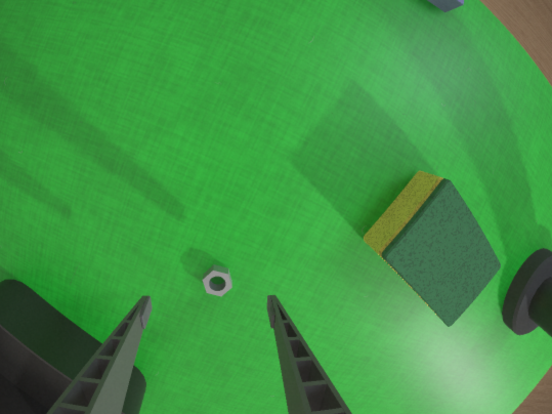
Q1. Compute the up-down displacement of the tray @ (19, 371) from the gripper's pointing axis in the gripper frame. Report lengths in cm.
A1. Offset is 10.8cm down.

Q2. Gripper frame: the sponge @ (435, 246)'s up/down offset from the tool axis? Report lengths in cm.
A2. A correction of 3.2cm up.

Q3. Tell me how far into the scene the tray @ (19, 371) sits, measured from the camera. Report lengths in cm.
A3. Its depth is about 22.1cm.

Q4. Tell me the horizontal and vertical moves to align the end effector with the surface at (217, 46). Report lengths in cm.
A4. Move 0.6cm to the right and 13.5cm up to align with the surface at (217, 46).

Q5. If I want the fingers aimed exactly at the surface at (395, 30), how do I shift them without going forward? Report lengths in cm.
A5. Roughly 11.2cm to the right and 15.7cm up.

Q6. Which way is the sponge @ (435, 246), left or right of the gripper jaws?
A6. For the sponge @ (435, 246), it's right.

